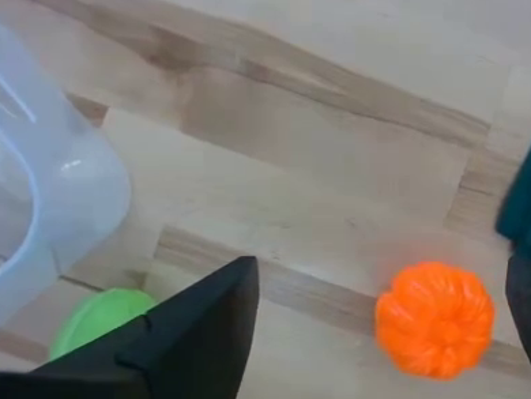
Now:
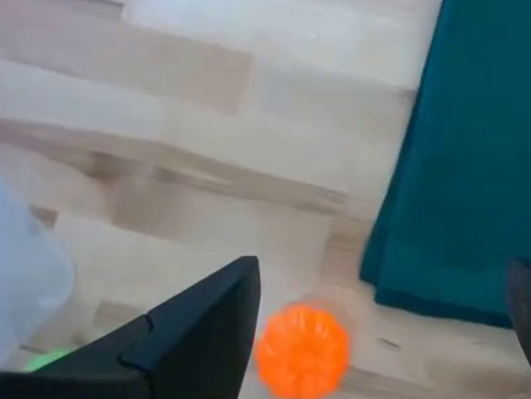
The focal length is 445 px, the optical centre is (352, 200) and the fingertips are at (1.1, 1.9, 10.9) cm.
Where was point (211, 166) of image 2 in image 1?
[319, 68]
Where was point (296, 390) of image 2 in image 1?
[434, 365]
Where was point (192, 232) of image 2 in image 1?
[288, 151]
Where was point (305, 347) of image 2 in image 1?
[451, 316]
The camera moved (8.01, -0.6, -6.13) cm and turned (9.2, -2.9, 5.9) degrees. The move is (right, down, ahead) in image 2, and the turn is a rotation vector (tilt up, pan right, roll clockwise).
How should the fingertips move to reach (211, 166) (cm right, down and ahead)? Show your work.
In image 1: (319, 68)
Lens distortion: small
Corrected for the turn = (319, 68) rotated by (-9.2, 2.9, -5.9) degrees = (333, 146)
Shift in x = 333 - 211 = 122 px
Pixels from centre = 333 - 352 = -19 px
Depth = (focal length * move right - pixels from centre * move ahead) / shift = (445 * 8.01 - (-19) * (-6.13)) / 122 = (3564.45 - 116.47) / 122 = 3447.98 / 122 = 28.3 cm
Right of the camera = (x - centre x) * depth / focal length = (211 - 352) * 28.3 / 445 = -9.0 cm
Down from the camera = (y - centre y) * depth / focal length = (166 - 200) * 28.3 / 445 = -2.2 cm
Offset = (right, down, depth) - fingertips = (-9.0, -2.2, 28.3) - (1.1, 1.9, 10.9) = (-10.1, -4.1, 17.4) cm
Between the fingers? no
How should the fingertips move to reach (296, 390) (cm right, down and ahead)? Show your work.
In image 1: (434, 365)
Lens distortion: small
Corrected for the turn = (434, 365) rotated by (-9.2, 2.9, -5.9) degrees = (487, 443)
Shift in x = 487 - 296 = 191 px
Pixels from centre = 487 - 352 = 135 px
Depth = (focal length * move right - pixels from centre * move ahead) / shift = (445 * 8.01 - 135 * (-6.13)) / 191 = (3564.45 - (-827.55)) / 191 = 4392 / 191 = 23.0 cm
Right of the camera = (x - centre x) * depth / focal length = (296 - 352) * 23.0 / 445 = -2.9 cm
Down from the camera = (y - centre y) * depth / focal length = (390 - 200) * 23.0 / 445 = 9.8 cm
Offset = (right, down, depth) - fingertips = (-2.9, 9.8, 23.0) - (1.1, 1.9, 10.9) = (-4.0, 7.9, 12.1) cm
Between the fingers? no
